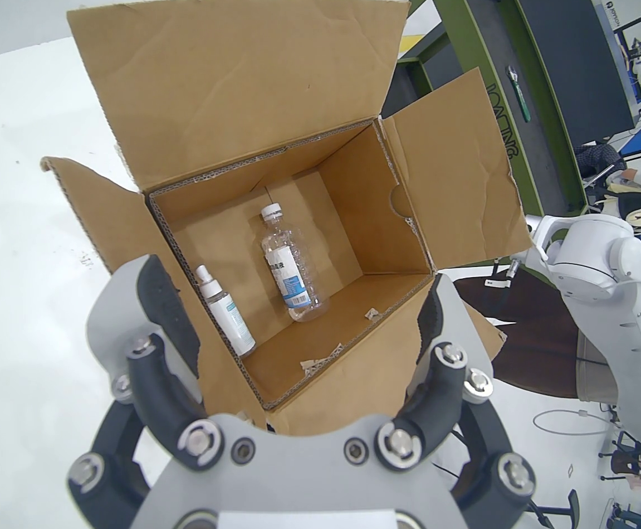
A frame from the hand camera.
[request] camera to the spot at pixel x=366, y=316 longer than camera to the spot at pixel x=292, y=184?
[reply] no
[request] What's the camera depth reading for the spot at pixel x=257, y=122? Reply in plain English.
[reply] 24.1 centimeters or so.
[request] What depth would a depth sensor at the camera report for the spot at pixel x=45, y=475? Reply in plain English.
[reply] Around 26.6 centimeters.
